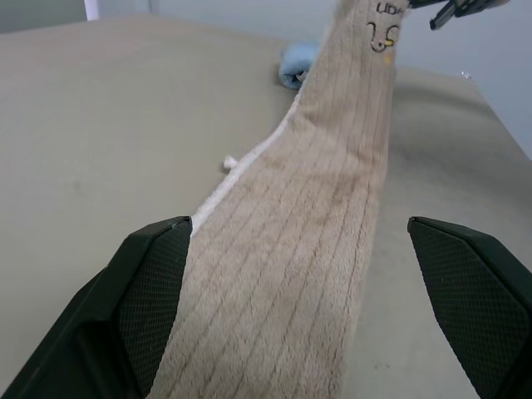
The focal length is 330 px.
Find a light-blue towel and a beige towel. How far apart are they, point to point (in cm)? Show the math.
Light-blue towel: at (298, 57), depth ≈ 43.1 cm
Beige towel: at (279, 253), depth ≈ 19.9 cm
Difference across the image ≈ 22.4 cm
Depth difference = 43.1 - 19.9 = 23.2 cm
Distance = √(difference across the image² + depth difference²) = √(22.4² + 23.2²) = 32.2 cm
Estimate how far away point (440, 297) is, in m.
0.087
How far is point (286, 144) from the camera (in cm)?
30.3
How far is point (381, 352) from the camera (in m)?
0.163
